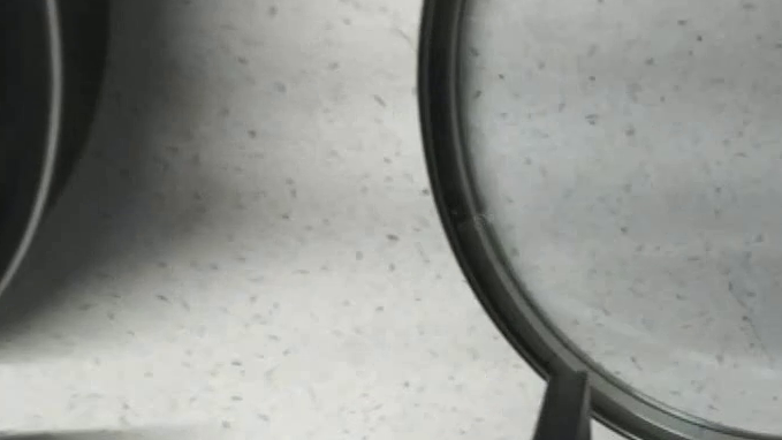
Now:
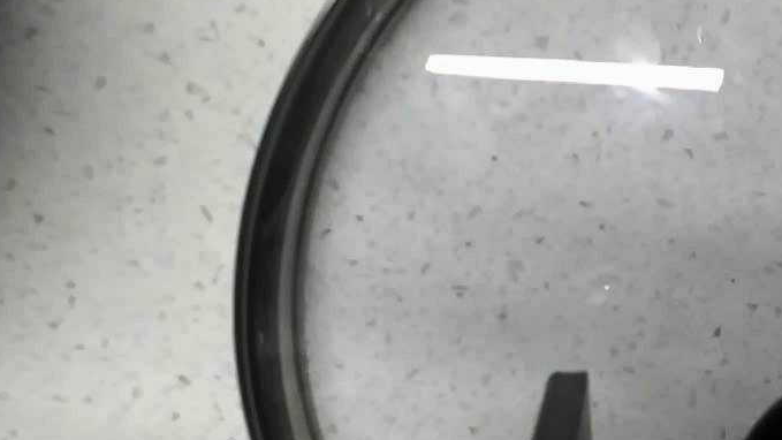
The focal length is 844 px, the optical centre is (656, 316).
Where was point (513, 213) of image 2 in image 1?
[623, 44]
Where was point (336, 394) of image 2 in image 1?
[513, 224]
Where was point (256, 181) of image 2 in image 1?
[418, 65]
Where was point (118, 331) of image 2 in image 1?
[334, 210]
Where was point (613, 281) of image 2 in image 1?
[716, 83]
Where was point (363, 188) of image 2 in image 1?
[498, 50]
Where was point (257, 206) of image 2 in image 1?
[423, 85]
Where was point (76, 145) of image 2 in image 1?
[266, 67]
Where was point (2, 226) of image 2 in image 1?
[227, 145]
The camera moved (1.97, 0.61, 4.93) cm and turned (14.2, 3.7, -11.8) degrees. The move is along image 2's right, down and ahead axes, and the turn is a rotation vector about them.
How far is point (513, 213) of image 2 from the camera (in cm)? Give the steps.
Same point in image 1: (623, 44)
Lens distortion: small
Without the rotation = (623, 44) rotated by (-14.2, -3.7, 11.8) degrees = (604, 254)
Shift in x = 604 − 513 = 91 px
Pixels from centre = 604 − 656 = -52 px
Depth = (focal length × move right − pixels from centre × move ahead) ÷ shift = (844 × 1.97 − (-52) × 4.93) ÷ 91 = (1662.68 − (-256.36)) ÷ 91 = 1919.04 ÷ 91 = 21.1 cm
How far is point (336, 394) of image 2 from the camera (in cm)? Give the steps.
Same point in image 1: (513, 224)
Lens distortion: small
Without the rotation = (513, 224) rotated by (-14.2, -3.7, 11.8) degrees = (457, 400)
Shift in x = 457 − 336 = 121 px
Pixels from centre = 457 − 656 = -199 px
Depth = (focal length × move right − pixels from centre × move ahead) ÷ shift = (844 × 1.97 − (-199) × 4.93) ÷ 121 = (1662.68 − (-981.07)) ÷ 121 = 2643.75 ÷ 121 = 21.8 cm
